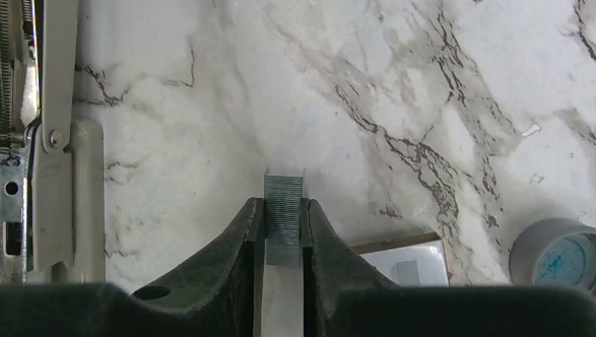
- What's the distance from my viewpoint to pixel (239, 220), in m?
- around 0.121 metres
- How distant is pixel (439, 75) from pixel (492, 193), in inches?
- around 1.8 inches
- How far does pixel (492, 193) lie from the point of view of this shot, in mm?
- around 155 millimetres
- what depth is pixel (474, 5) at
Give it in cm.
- around 14.8 centimetres
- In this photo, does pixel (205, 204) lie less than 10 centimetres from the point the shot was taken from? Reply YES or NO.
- NO
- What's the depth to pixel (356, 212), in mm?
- around 158 millimetres
